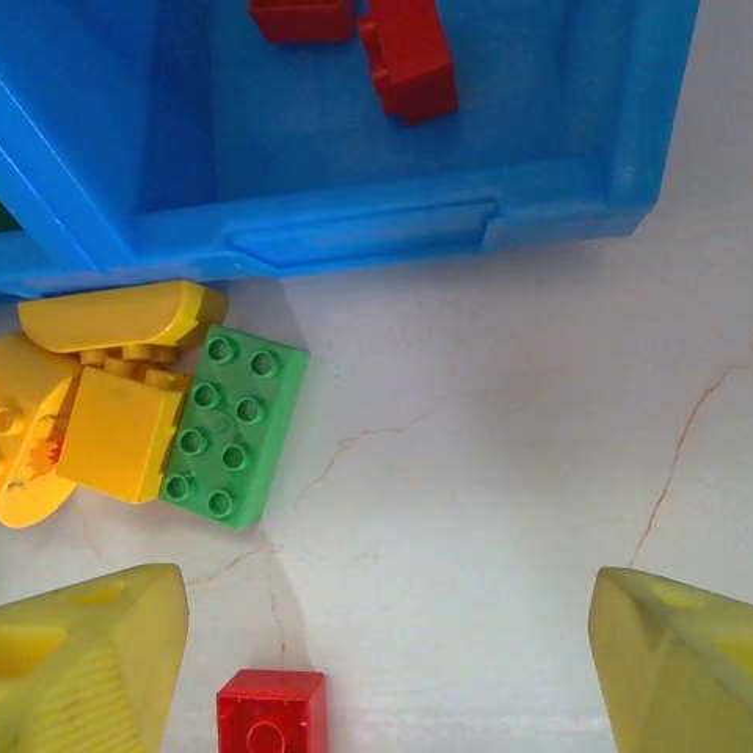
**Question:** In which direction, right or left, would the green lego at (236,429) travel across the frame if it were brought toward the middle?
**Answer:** right

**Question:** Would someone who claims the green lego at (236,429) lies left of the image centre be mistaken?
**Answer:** no

